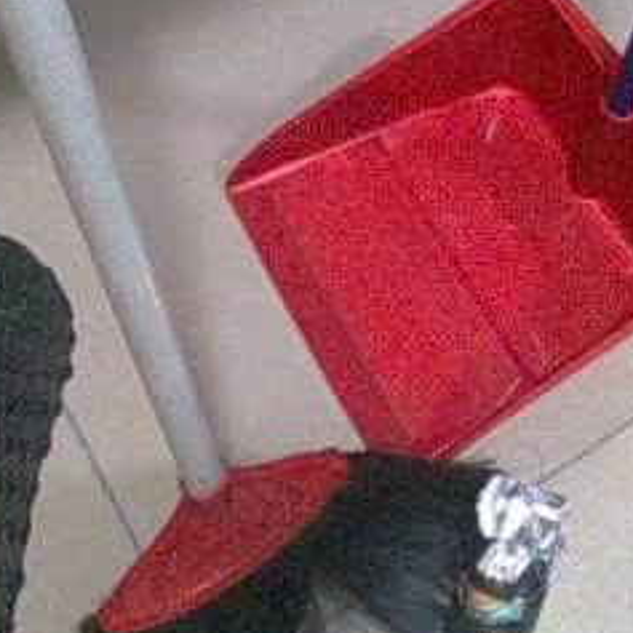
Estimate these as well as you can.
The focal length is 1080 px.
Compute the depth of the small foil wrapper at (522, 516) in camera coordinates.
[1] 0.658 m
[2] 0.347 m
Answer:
[1]
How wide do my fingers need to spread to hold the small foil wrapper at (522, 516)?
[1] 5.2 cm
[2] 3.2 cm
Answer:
[1]
